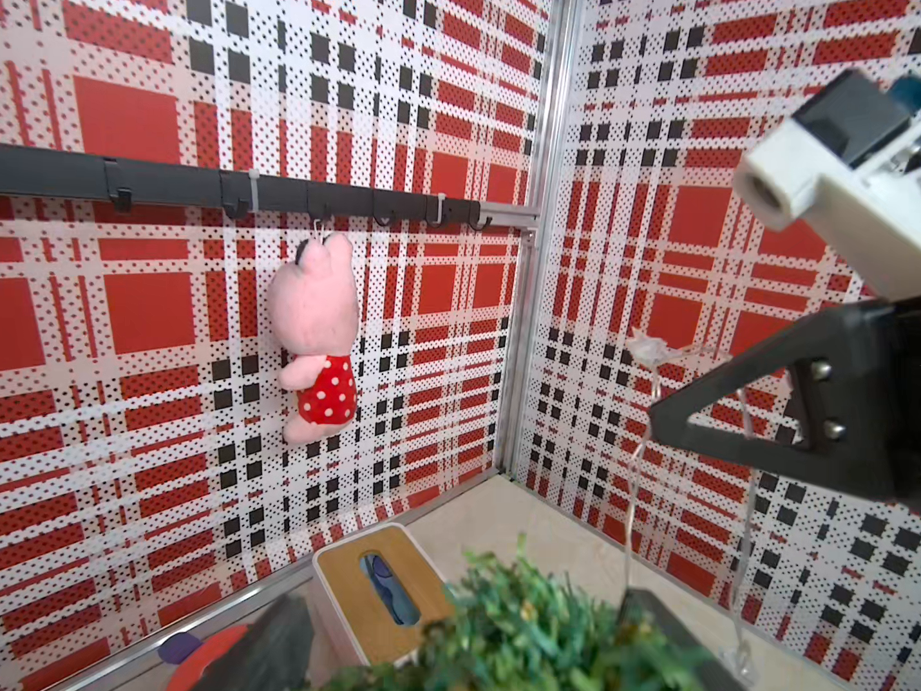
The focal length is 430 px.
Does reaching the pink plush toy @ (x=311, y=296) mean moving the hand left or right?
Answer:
left
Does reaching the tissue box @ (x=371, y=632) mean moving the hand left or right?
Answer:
left
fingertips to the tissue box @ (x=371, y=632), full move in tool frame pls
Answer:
9.2 centimetres to the left, then 34.0 centimetres down, then 22.2 centimetres forward
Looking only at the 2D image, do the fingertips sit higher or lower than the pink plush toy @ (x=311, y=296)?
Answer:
lower
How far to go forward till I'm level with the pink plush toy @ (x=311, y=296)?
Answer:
roughly 33.9 centimetres
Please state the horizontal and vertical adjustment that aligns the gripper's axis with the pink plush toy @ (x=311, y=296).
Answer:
14.4 centimetres to the left, then 4.2 centimetres down
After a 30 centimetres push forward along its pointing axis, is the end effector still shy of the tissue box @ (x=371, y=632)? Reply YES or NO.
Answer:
NO
